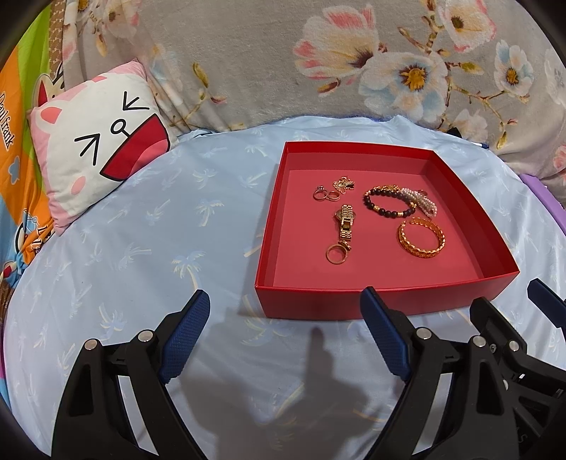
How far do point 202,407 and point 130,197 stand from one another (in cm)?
36.8

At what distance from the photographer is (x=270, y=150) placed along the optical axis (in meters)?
0.37

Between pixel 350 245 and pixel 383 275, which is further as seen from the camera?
pixel 350 245

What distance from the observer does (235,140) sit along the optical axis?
0.40 metres

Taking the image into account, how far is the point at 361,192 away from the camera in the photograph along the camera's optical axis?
0.28 meters

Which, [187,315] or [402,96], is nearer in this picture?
[187,315]

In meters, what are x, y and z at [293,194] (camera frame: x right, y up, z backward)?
(0.014, 0.046, -0.285)

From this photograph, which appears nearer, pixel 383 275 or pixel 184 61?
pixel 383 275

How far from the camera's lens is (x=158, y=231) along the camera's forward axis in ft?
0.83

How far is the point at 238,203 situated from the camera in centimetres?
28.0

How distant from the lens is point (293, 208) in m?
0.26

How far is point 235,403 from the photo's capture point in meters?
0.11

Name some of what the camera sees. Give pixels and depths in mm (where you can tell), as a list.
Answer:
- red tray (354, 304): 136 mm
- floral blanket (318, 63): 351 mm
- gold chain (343, 183)
- gold bangle (421, 237)
- gold ring (336, 254)
- dark bead bracelet (387, 202)

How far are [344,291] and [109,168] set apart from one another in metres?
0.47

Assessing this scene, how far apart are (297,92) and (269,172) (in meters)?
0.24

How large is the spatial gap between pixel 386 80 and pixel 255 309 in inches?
19.42

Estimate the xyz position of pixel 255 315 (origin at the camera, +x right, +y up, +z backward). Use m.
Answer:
(-0.023, -0.070, -0.167)

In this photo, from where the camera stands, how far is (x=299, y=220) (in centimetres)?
24.8
